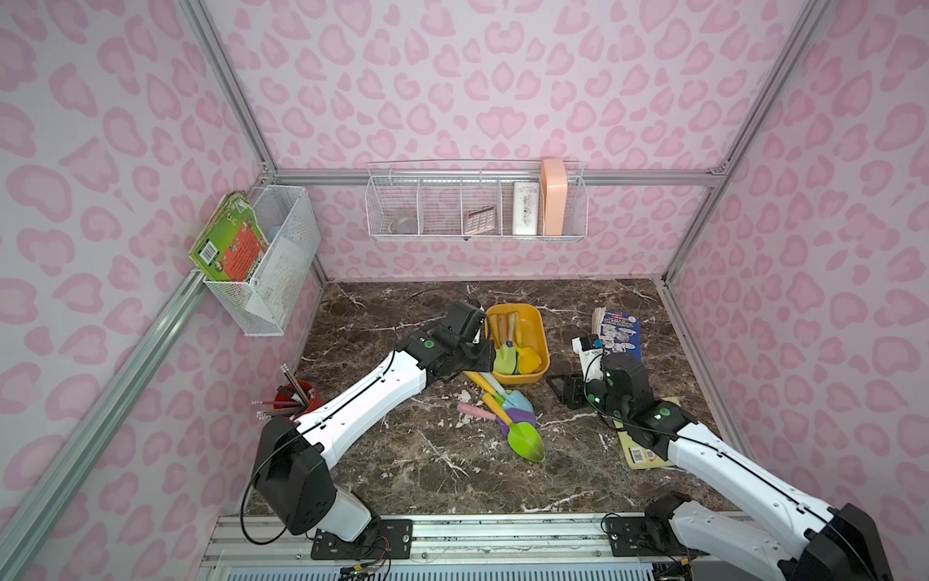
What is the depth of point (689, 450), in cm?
52.8
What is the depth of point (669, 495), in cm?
68.2
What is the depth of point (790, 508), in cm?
43.4
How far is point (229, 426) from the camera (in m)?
0.823
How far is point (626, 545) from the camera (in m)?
0.735
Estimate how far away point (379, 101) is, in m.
0.852
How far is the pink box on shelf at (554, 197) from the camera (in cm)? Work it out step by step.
Physical span ≈ 18.5 cm
Edge pixels: (553, 158), (556, 236)
Span in pixels = √((556 − 553)² + (236 − 158)²) = 78 px
Focal length ≈ 360 px
Distance from the camera = focal length × physical span / span in pixels = 360 × 18.5 / 78 = 85.4 cm
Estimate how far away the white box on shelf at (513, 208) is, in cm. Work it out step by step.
Physical span ≈ 13.7 cm
Edge pixels: (513, 181), (513, 235)
Span in pixels = 235 − 181 = 54 px
Distance from the camera = focal length × physical span / span in pixels = 360 × 13.7 / 54 = 91.3 cm
